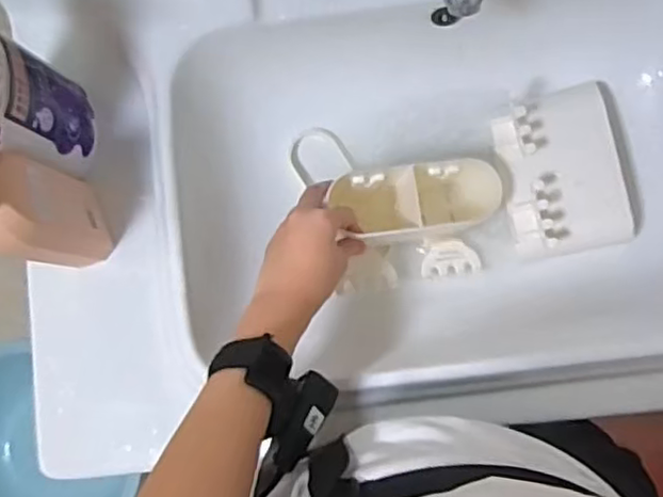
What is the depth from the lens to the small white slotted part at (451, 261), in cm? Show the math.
Opposite edges: (420, 266), (481, 261)
True span parallel to the image plane ≈ 5.9 cm
Span in the image = sqrt((481 - 420)^2 + (266 - 261)^2) = 61 px
Focal length ≈ 680 px
Distance from the camera = focal length * true span / span in the image = 680 * 5.9 / 61 = 65.8 cm
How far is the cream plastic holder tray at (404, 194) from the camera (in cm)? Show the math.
Opposite edges: (327, 206), (503, 184)
True span parallel to the image plane ≈ 16.8 cm
Span in the image = sqrt((503 - 327)^2 + (206 - 184)^2) = 177 px
Distance from the camera = focal length * true span / span in the image = 680 * 16.8 / 177 = 64.5 cm
